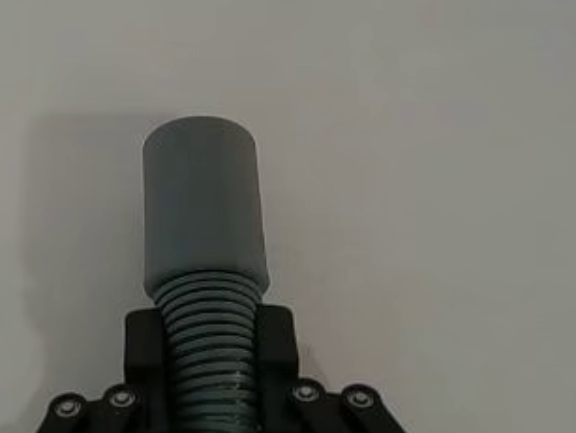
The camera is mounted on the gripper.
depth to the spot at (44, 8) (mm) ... 235
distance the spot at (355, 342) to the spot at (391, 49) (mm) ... 106
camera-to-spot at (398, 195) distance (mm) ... 227
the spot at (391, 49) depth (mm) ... 257
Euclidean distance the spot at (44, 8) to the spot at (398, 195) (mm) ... 129
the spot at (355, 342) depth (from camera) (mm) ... 203
